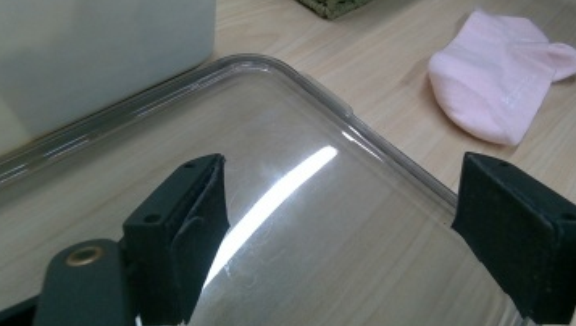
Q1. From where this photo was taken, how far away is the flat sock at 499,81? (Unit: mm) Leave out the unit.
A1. 244

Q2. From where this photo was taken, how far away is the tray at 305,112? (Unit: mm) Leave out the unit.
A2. 201

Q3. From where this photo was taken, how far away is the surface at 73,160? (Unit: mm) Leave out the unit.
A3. 164

